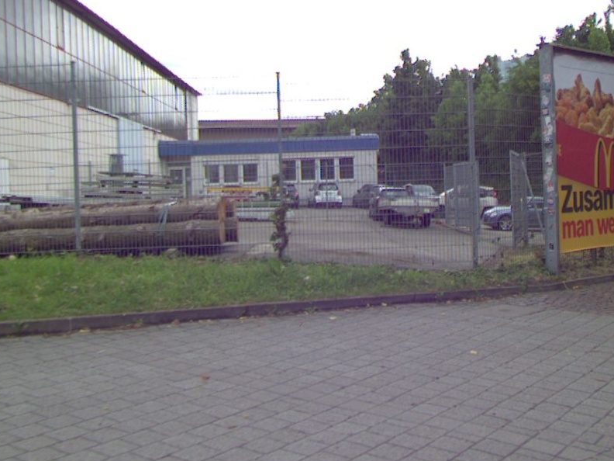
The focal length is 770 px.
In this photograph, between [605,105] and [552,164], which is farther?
[605,105]

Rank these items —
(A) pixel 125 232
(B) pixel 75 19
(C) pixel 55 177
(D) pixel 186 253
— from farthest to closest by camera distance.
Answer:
(B) pixel 75 19, (C) pixel 55 177, (A) pixel 125 232, (D) pixel 186 253

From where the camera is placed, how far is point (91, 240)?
10167mm

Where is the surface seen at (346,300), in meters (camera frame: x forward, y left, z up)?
(8.24, -0.42, -0.72)

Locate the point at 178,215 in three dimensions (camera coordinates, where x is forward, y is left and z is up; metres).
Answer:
(10.27, 1.70, 0.20)

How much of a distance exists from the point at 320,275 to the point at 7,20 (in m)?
21.6

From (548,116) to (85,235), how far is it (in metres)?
6.21

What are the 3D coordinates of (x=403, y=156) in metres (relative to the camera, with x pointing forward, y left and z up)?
(69.99, -8.85, 6.53)

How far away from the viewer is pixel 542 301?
8.54 metres

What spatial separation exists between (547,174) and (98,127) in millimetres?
29369

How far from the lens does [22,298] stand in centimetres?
739

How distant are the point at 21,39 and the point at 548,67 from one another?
22428mm

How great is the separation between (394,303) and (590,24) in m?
41.0

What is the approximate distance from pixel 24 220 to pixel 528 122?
687 centimetres

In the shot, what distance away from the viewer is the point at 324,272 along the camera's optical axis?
867 cm

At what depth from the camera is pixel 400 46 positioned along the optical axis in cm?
6692

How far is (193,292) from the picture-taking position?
7.87 m

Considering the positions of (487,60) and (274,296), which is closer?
(274,296)

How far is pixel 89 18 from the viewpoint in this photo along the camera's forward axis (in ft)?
116

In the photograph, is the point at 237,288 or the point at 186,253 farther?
the point at 186,253

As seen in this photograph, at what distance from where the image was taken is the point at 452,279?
9.13 m

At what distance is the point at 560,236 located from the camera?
9.88 meters

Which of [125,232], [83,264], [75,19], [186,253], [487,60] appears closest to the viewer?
[83,264]
